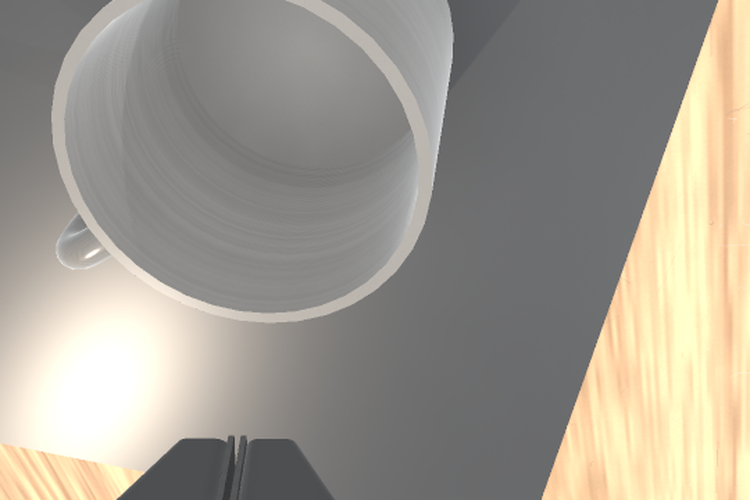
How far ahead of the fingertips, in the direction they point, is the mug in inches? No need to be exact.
Around 7 inches
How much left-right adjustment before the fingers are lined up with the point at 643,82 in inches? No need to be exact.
4 inches to the right
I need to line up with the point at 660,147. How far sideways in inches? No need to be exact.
4 inches to the right
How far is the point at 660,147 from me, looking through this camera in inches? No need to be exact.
Around 10 inches
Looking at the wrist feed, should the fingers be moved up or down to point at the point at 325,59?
Up
